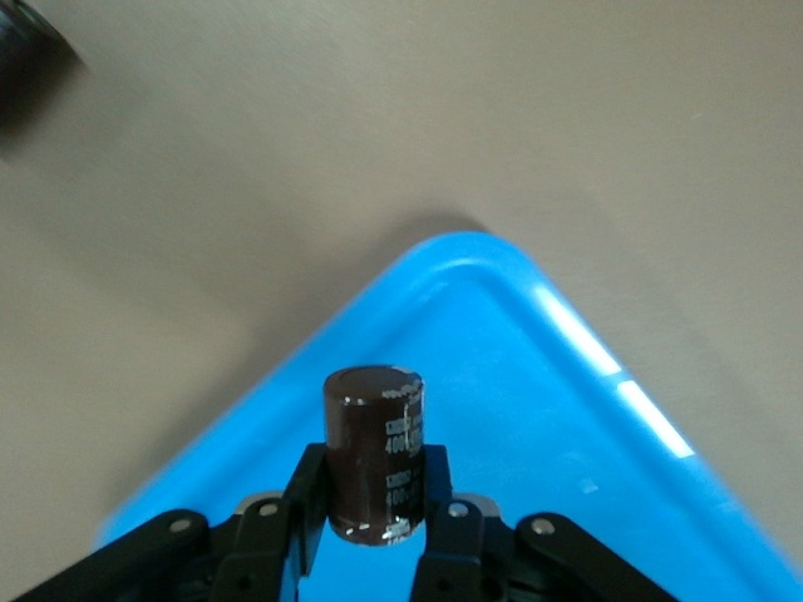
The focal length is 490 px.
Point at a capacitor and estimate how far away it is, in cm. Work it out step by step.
Position in the image: (374, 401)
Opposite edges: (372, 366), (376, 544)
Size in pixels = √((376 - 372)² + (544 - 366)²) = 178 px
Real size ≈ 5.1 cm
Depth = focal length · real size / size in pixels = 490 · 5.1 / 178 = 14.0 cm
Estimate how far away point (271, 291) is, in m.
0.237
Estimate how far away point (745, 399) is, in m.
0.242
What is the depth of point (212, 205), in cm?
22.9
